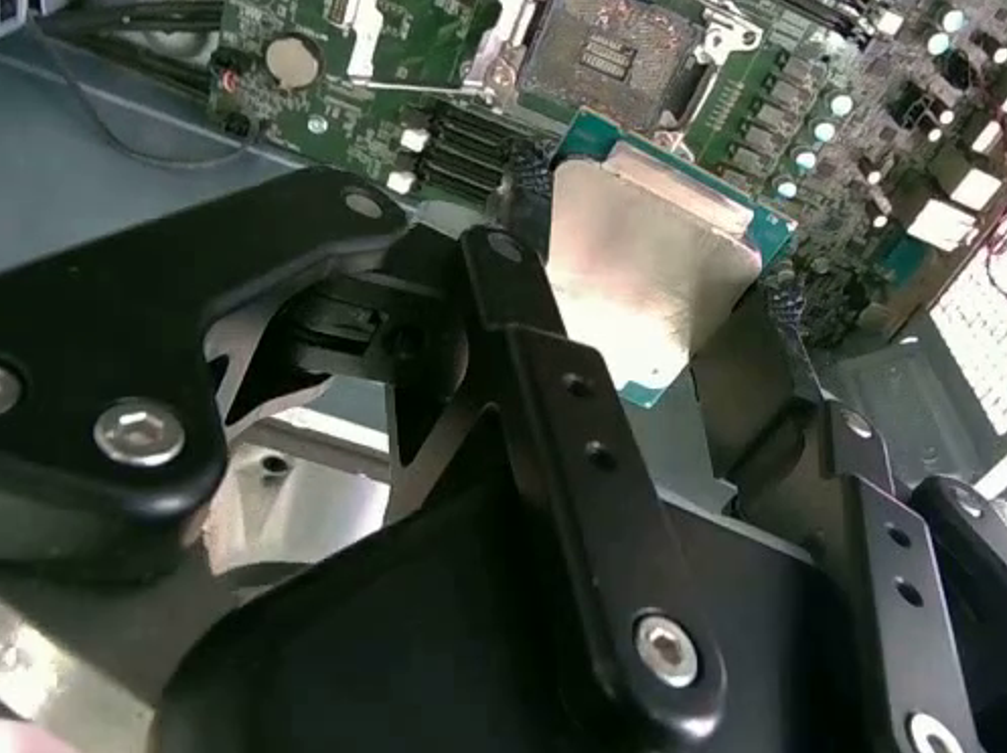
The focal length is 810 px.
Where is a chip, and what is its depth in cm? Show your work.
Position in the image: (608, 51)
Edges: (539, 27), (677, 80)
Size in pixels = √((677 - 539)² + (80 - 27)²) = 148 px
True size ≈ 5.7 cm
Depth = focal length × true size / size in pixels = 810 × 5.7 / 148 = 31.2 cm
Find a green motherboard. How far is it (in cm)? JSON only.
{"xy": [807, 11], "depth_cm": 30.0}
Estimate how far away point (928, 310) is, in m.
0.337
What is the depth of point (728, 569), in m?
0.083
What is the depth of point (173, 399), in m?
0.065
